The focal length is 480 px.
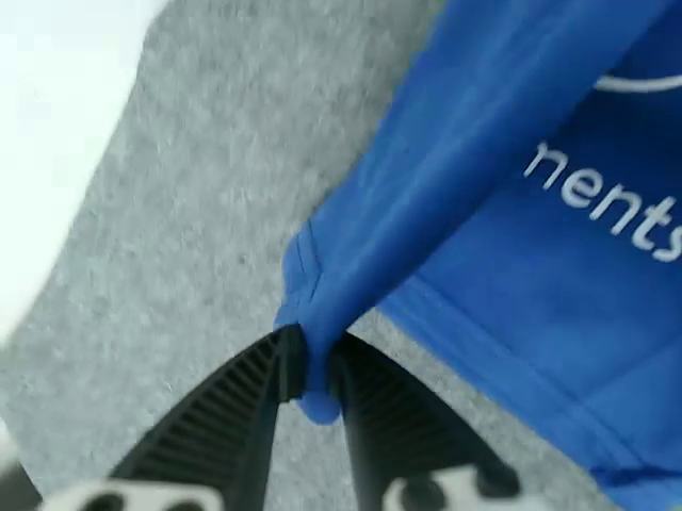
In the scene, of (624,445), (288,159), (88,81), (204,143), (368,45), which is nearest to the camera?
(624,445)

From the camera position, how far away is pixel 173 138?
27.6cm

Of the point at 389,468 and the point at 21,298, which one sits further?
the point at 21,298

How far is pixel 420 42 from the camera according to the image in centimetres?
20.0

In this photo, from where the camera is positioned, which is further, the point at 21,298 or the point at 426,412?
the point at 21,298

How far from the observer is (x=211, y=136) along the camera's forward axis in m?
0.262

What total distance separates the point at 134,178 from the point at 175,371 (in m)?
0.122

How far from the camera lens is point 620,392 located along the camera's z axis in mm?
165

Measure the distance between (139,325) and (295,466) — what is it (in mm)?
137

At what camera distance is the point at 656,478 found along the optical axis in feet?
0.529

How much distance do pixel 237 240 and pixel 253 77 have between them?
3.34 inches

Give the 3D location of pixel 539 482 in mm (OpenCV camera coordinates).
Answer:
(82, 93, 199)

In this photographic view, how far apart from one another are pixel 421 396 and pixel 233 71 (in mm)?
206

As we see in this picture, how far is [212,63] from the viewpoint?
0.836 ft

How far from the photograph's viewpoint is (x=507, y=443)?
20.4 cm

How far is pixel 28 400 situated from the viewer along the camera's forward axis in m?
0.396

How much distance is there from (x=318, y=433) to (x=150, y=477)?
18.6cm

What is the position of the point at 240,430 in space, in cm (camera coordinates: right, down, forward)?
(-1.9, 3.3, 9.2)

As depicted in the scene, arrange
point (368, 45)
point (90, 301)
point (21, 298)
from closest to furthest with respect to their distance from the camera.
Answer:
point (368, 45), point (90, 301), point (21, 298)

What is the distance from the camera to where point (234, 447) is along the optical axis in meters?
0.087

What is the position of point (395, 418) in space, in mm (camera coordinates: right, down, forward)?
(11, 32, 96)

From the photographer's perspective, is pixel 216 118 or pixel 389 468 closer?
pixel 389 468

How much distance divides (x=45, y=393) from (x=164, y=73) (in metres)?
0.273
